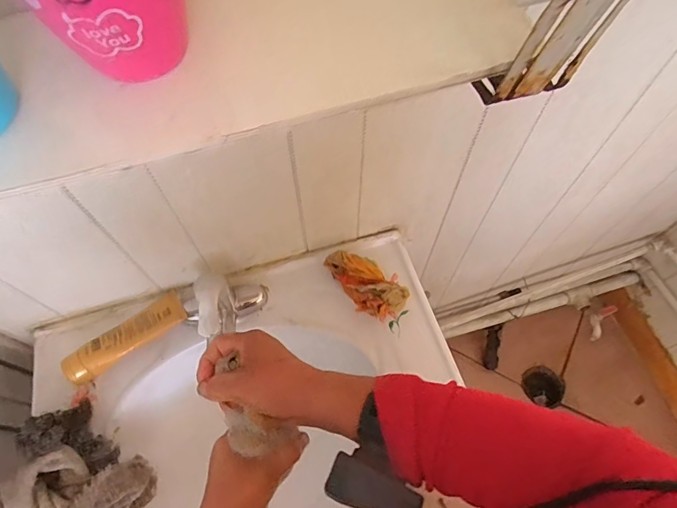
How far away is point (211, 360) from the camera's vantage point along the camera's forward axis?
394mm

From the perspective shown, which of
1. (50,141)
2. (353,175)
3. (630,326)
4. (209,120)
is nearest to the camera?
(50,141)

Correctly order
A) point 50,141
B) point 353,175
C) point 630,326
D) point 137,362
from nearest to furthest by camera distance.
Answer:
point 50,141 < point 353,175 < point 137,362 < point 630,326

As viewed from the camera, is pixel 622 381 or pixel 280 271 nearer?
pixel 280 271

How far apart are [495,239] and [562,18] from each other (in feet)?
2.398

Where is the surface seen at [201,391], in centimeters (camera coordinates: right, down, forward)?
(-12.9, 12.8, 38.6)

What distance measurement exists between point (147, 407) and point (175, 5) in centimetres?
56.0

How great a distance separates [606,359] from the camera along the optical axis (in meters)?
1.425

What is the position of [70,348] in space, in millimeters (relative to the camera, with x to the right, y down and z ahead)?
(-419, 148, 633)

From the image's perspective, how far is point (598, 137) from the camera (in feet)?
2.155

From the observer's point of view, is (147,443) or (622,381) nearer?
(147,443)

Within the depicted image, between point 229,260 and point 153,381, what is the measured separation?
0.211 m

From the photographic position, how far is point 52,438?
1.647ft

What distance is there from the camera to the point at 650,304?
4.153 feet

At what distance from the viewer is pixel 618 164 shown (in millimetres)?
727

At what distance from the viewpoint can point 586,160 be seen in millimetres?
701

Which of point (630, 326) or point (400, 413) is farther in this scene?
point (630, 326)

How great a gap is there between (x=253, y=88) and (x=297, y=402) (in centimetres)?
25.2

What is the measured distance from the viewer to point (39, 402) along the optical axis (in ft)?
1.983

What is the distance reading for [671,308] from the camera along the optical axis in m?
1.193

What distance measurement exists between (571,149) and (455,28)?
50.0 cm

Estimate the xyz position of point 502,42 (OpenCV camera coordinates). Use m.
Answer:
(0.095, -0.123, 0.249)

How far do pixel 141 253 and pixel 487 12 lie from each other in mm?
491
